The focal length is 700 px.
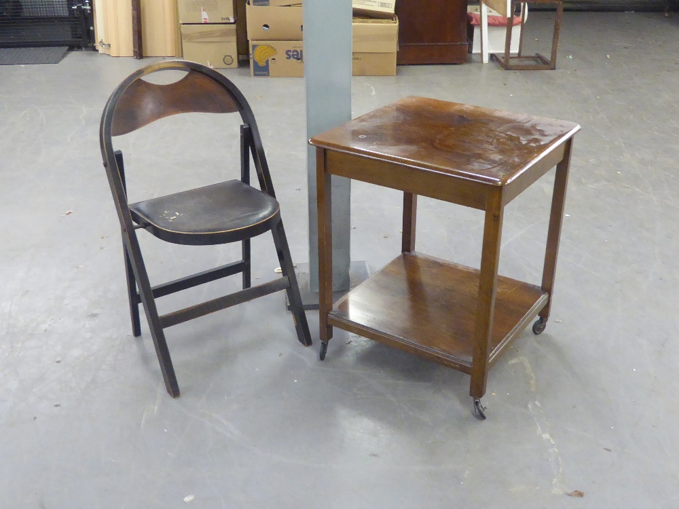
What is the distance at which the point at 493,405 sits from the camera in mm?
2053

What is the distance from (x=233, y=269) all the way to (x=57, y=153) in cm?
196

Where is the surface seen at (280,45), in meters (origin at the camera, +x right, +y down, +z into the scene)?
(-0.44, -1.56, 5.20)

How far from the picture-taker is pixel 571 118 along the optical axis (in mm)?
4445

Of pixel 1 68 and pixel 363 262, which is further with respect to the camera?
pixel 1 68

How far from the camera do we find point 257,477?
1.79 meters

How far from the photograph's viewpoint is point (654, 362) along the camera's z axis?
2221 mm

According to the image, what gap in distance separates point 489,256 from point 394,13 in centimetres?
398

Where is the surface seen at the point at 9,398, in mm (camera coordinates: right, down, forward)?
(-981, 428, 2068)

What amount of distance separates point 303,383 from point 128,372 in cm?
56

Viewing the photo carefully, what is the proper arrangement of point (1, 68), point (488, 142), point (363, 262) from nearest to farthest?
point (488, 142), point (363, 262), point (1, 68)

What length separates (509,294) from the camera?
231 cm

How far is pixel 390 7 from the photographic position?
5277mm

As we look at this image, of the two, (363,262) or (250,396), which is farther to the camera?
(363,262)

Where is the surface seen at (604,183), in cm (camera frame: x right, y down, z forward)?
(135, -36, 354)

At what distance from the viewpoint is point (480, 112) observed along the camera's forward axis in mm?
2170

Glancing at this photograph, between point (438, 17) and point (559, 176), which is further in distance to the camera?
point (438, 17)

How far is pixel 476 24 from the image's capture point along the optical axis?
580 centimetres

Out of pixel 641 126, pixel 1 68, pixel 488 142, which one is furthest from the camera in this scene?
pixel 1 68

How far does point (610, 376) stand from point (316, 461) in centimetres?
97

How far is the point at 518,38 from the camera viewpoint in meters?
5.81

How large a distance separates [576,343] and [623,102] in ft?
9.81

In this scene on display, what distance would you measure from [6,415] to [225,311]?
2.60 feet
